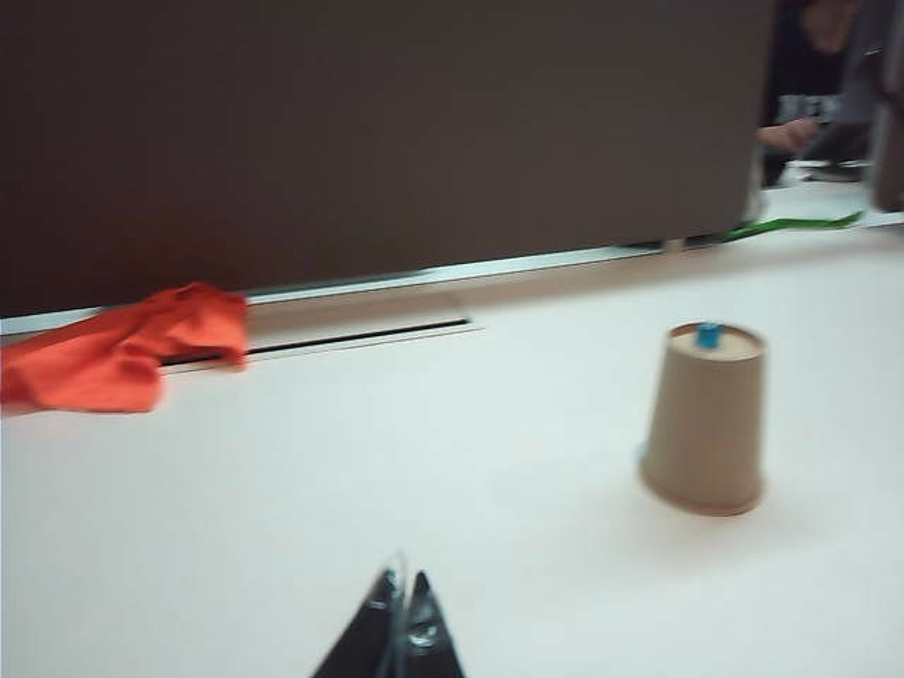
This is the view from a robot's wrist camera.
length the paper cup near (705, 418) please
Options: 7.6 inches | 4.2 inches
Answer: 4.2 inches
